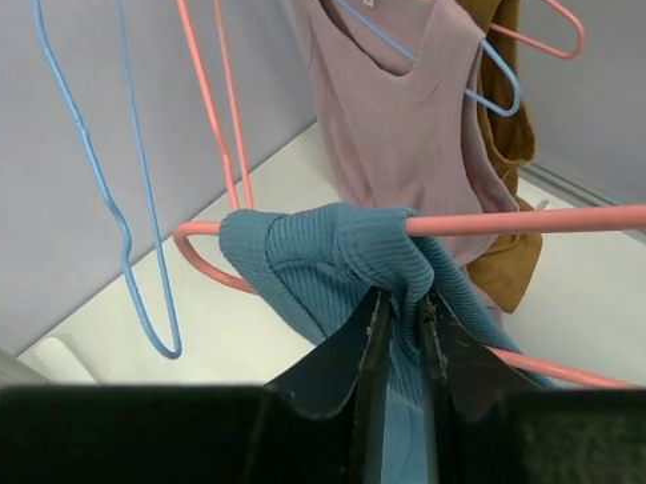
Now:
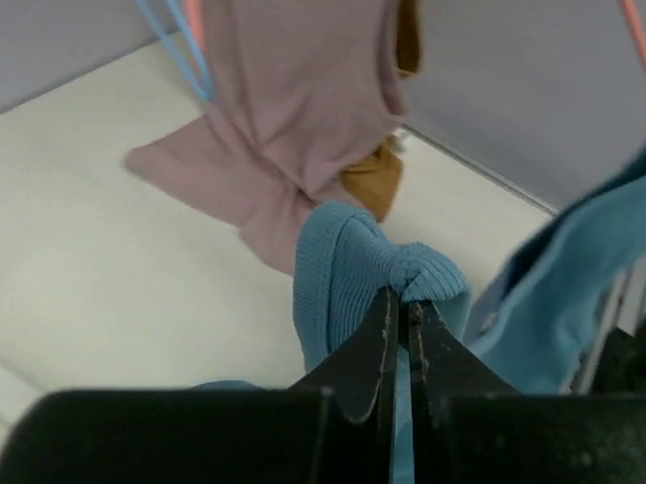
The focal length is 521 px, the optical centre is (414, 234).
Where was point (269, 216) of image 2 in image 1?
hidden
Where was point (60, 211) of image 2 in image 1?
[220, 315]
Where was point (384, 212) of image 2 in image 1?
[516, 300]
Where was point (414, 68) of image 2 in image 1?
[528, 155]
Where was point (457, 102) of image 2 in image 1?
[609, 152]
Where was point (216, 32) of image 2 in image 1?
[337, 132]
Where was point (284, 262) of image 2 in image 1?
hidden
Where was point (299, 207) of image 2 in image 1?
hidden
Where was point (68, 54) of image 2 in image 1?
[232, 161]
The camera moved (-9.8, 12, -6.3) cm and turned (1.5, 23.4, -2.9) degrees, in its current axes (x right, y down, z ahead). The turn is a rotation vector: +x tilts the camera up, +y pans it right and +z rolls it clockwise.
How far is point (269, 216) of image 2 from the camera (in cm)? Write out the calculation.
In image 1: hidden, so can't triangulate
Depth ≈ 60.9 cm
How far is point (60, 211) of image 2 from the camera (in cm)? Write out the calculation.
In image 1: (220, 315)
Lens distortion: small
Corrected for the turn = (220, 315) rotated by (-1.5, -23.4, 2.9) degrees = (-94, 336)
Shift in x = -94 - 60 = -154 px
Pixels from centre = -94 - 414 = -508 px
Depth = (focal length · move right - pixels from centre · move ahead) / shift = (521 · (-9.8) - (-508) · (-6.3)) / (-154) = (-5105.8 - 3200.4) / (-154) = -8306.2 / (-154) = 53.9 cm
